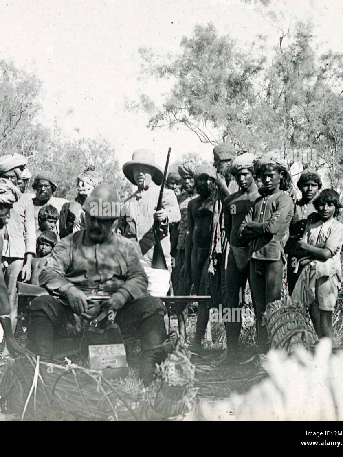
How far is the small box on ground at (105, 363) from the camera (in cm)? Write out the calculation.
Edges: (88, 361), (127, 361)
True size ≈ 31.7 cm
Size in pixels = 127 - 88 = 39 px
Focal length ≈ 640 px
Distance from the camera = focal length × true size / size in pixels = 640 × 31.7 / 39 = 520.2 cm
